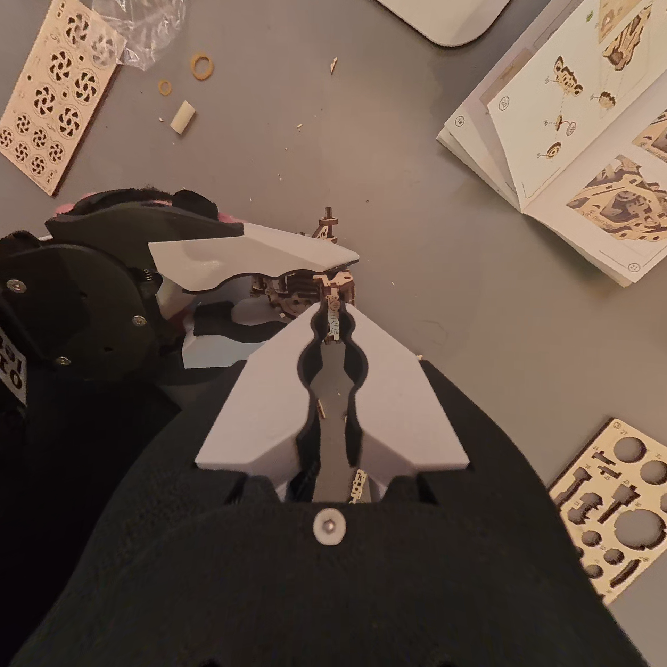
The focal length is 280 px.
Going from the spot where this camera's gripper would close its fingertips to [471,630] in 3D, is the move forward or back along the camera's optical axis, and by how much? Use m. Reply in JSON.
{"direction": "back", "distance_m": 0.113}

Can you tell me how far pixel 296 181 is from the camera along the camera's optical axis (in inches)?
9.63

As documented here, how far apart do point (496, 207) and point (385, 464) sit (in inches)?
9.05

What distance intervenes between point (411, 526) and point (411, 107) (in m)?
0.28

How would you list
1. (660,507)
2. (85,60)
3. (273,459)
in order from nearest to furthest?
1. (273,459)
2. (660,507)
3. (85,60)

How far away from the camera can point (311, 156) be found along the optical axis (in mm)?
240

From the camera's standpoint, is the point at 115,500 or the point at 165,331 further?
the point at 165,331

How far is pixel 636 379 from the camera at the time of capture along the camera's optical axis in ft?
0.70

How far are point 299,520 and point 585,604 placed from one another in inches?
1.86

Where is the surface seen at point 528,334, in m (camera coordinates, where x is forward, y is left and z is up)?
(0.224, -0.156, -0.001)

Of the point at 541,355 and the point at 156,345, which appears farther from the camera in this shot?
the point at 541,355

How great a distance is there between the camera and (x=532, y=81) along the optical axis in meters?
0.16

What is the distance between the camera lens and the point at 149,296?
13.3cm

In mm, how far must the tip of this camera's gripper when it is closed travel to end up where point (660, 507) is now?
301

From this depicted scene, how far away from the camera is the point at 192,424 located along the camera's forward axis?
0.237 ft

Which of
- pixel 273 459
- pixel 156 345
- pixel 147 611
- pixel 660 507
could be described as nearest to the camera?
pixel 147 611

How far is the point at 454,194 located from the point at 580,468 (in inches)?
9.53

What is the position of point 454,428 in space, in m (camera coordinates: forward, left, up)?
(0.072, -0.031, -0.024)

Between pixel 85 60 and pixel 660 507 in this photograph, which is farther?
pixel 85 60

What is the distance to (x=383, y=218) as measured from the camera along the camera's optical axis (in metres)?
0.23

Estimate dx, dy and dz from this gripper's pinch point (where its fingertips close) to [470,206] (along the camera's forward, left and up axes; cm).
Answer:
(6.9, -10.8, 8.6)

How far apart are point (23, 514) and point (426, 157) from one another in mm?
376

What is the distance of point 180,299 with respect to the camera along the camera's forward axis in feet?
0.52

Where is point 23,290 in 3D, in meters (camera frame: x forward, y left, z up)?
(0.115, 0.127, 0.017)

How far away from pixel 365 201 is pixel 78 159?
29.3 cm

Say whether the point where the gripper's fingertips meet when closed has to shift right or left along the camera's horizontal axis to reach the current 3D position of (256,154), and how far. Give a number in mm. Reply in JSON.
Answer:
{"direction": "left", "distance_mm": 69}

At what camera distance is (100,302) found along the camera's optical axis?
0.13 m
